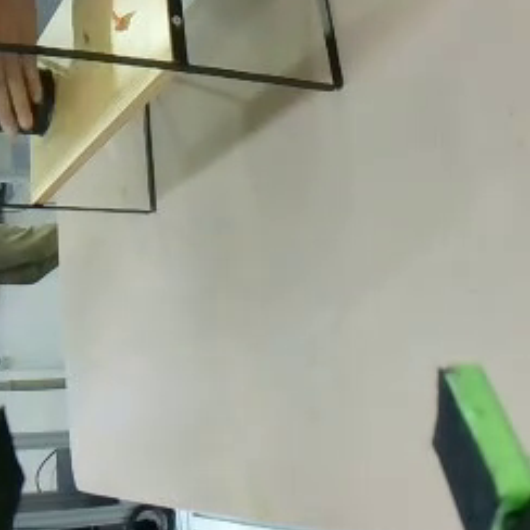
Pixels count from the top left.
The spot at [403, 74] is 0 millimetres above the tabletop.
